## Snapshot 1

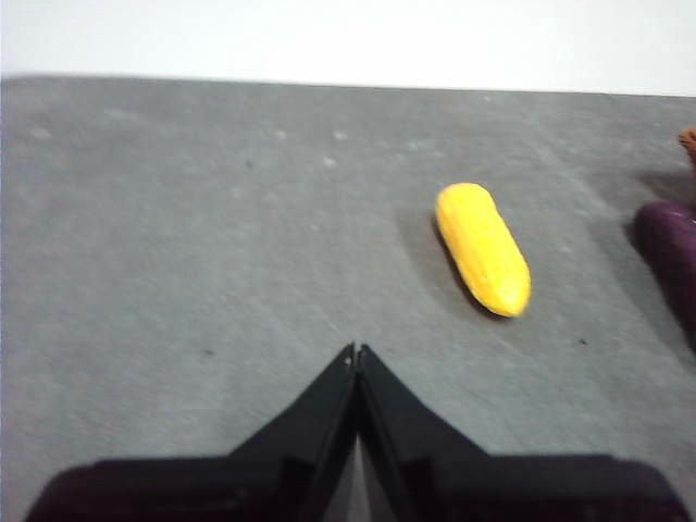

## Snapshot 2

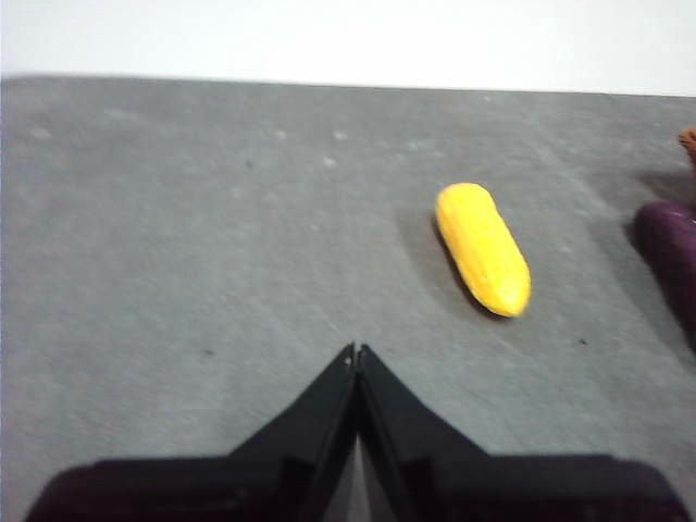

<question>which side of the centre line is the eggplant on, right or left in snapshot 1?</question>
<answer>right</answer>
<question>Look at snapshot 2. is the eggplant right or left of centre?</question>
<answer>right</answer>
